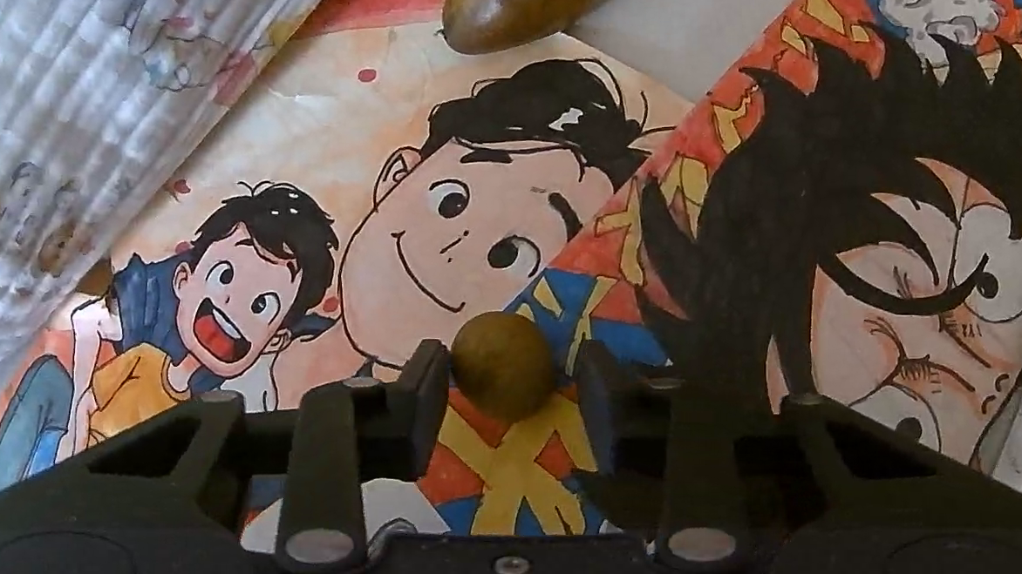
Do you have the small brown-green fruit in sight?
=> yep
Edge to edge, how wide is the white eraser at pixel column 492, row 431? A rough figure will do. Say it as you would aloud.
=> white eraser not found
